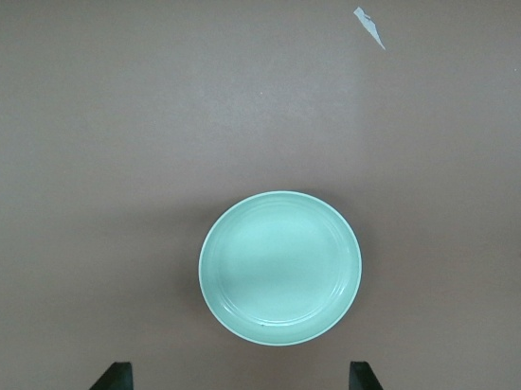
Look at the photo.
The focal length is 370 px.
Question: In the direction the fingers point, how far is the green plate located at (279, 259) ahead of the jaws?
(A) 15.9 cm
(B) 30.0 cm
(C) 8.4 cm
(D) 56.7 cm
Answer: B

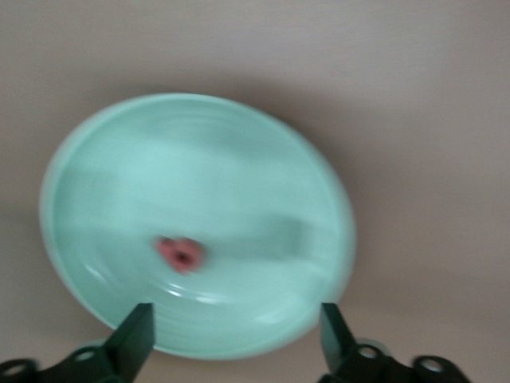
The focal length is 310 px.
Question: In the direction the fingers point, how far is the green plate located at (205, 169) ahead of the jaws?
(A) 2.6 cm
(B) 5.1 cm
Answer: B

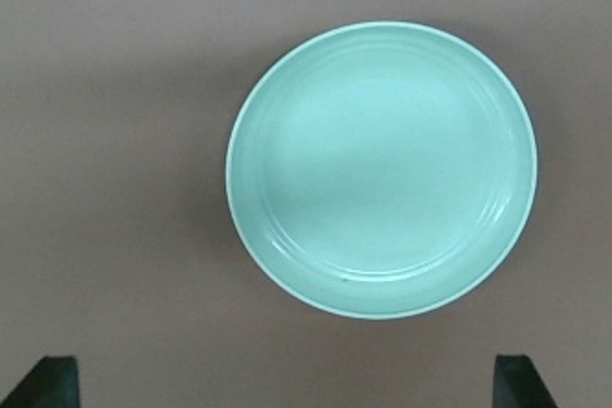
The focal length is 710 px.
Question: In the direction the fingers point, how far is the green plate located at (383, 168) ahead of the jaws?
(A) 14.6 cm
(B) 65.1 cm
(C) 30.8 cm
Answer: C

